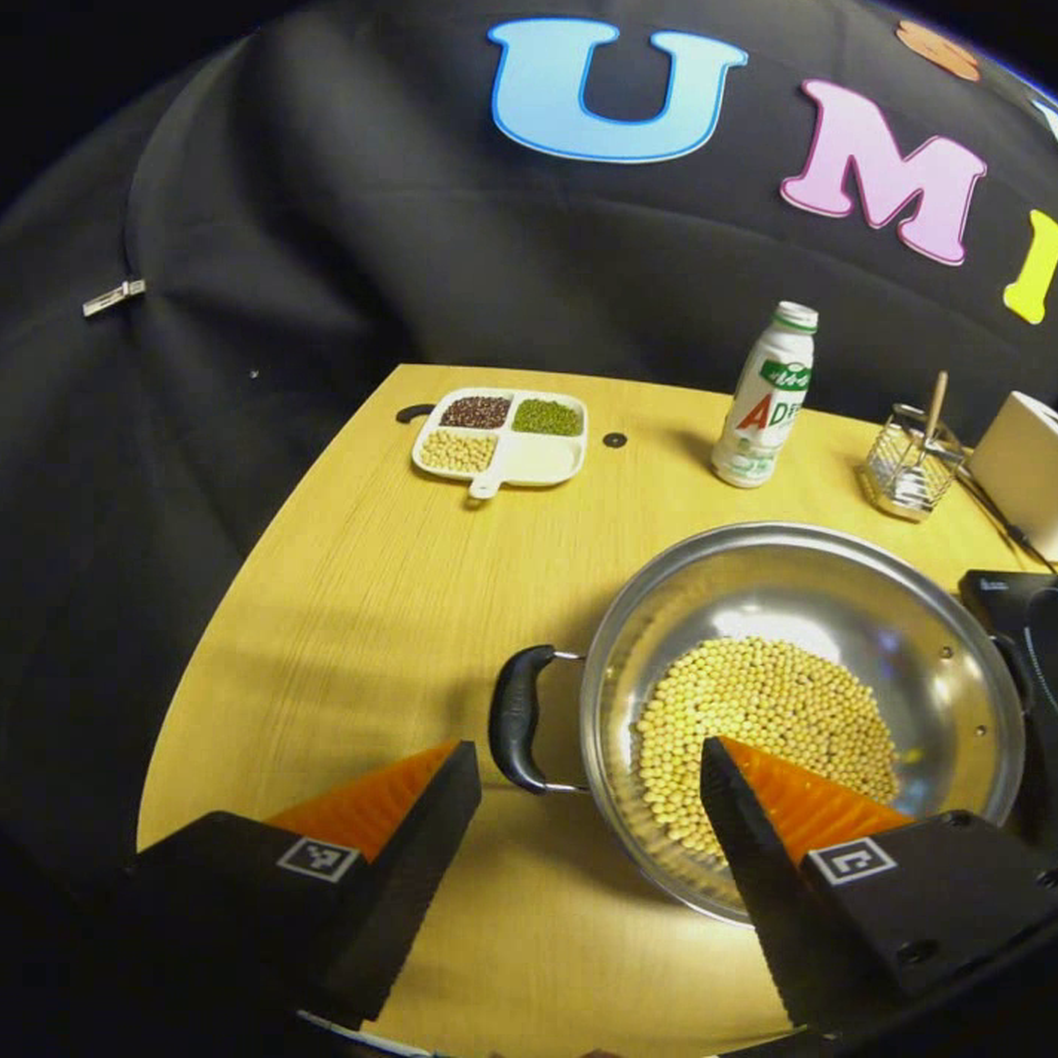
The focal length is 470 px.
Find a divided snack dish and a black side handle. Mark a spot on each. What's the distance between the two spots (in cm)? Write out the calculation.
Divided snack dish: at (537, 458), depth ~ 42.3 cm
Black side handle: at (516, 688), depth ~ 19.5 cm
Offset in the image plane ~ 15.4 cm
Depth offset = 42.3 - 19.5 = 22.8 cm
Distance = sqrt(offset in the image plane**2 + depth offset**2) = sqrt(15.4**2 + 22.8**2) = 27.5 cm
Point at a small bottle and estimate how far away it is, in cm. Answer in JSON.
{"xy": [774, 379], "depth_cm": 37.2}
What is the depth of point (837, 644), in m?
0.306
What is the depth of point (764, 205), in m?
0.470
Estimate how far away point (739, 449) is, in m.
0.433
